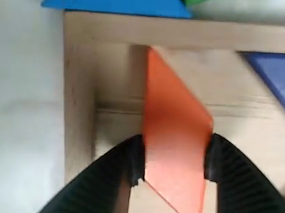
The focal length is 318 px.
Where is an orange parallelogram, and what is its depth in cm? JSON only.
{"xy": [176, 135], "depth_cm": 12.5}
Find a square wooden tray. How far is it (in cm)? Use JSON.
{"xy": [80, 107], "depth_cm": 11.6}
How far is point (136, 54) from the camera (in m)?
0.120
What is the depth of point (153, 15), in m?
0.109
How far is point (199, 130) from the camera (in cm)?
12.7
